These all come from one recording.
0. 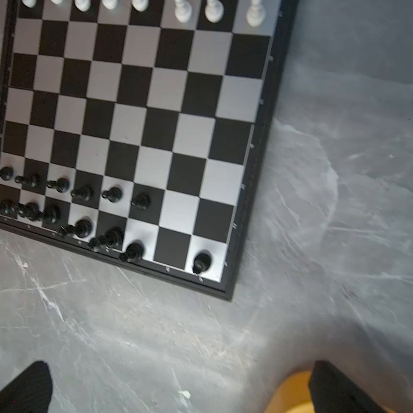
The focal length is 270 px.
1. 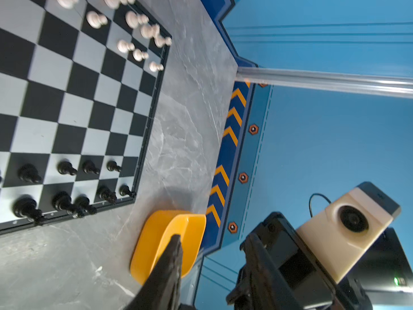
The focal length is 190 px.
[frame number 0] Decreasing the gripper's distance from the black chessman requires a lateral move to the left.
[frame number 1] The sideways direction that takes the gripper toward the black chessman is left.
